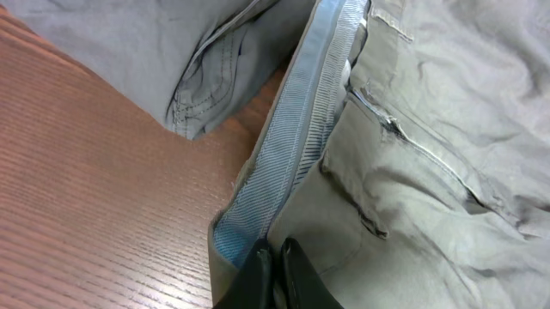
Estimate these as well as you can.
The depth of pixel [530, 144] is 255 mm.
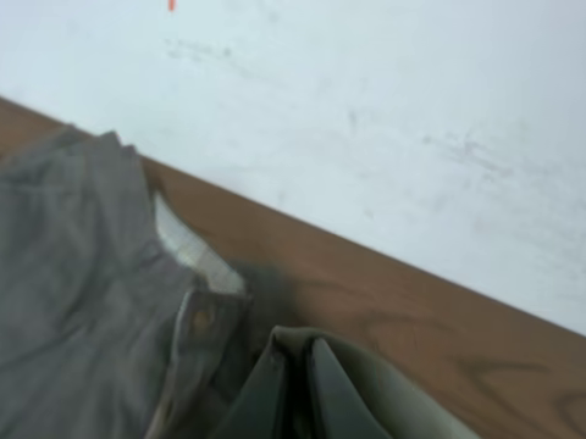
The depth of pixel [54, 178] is 288 mm.
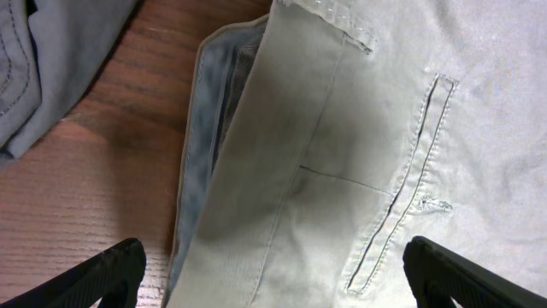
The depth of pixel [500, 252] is 233 mm.
